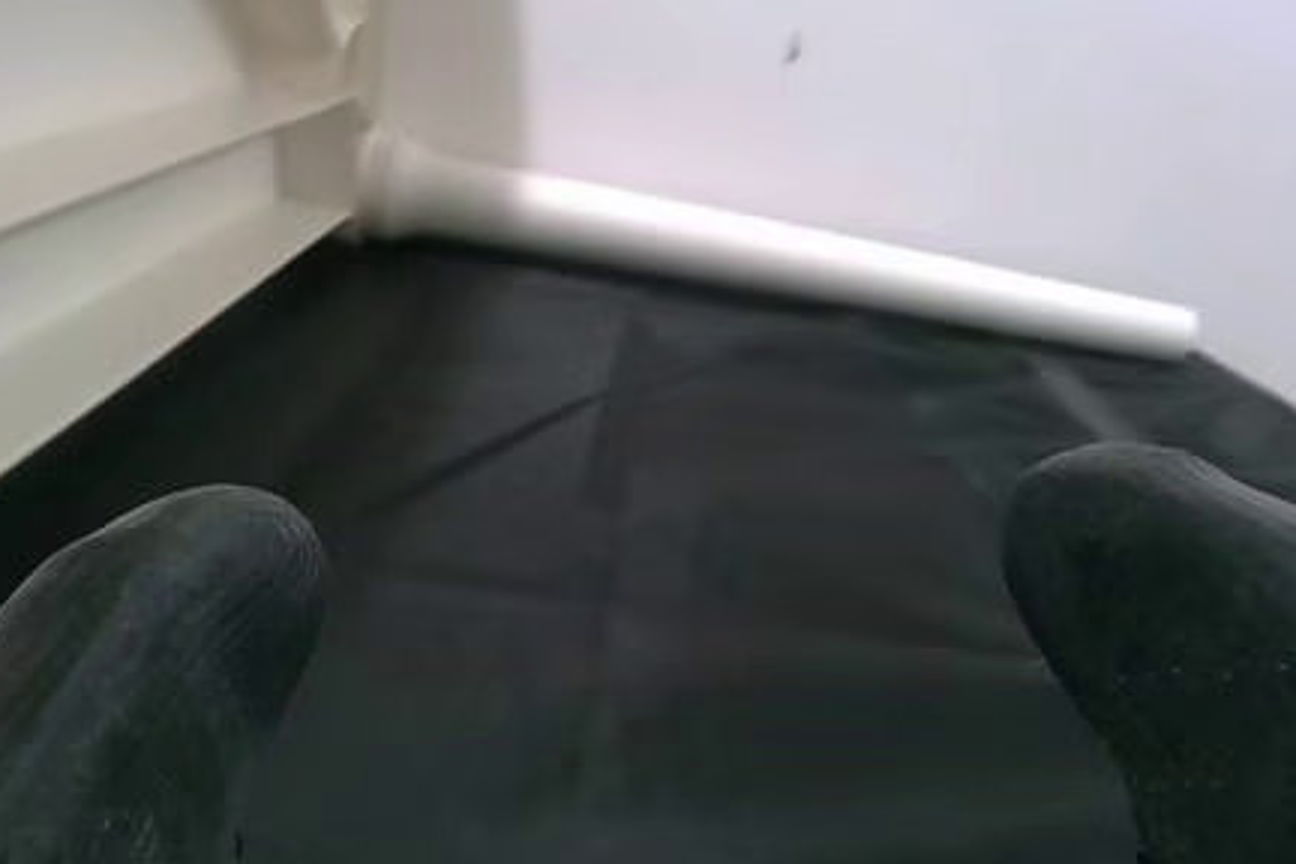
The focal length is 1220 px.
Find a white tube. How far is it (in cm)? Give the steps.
Location: (418, 190)
Edge pixels: (361, 181), (1167, 356)
Apparent span = √((1167 - 361)² + (356 - 181)²) = 825 px
Actual span ≈ 35.4 cm
Distance from the camera = focal length · actual span / apparent span = 1220 · 35.4 / 825 = 52.3 cm
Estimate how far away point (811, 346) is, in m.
0.469
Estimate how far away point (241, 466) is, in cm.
29.4
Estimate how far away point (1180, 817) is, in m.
0.078
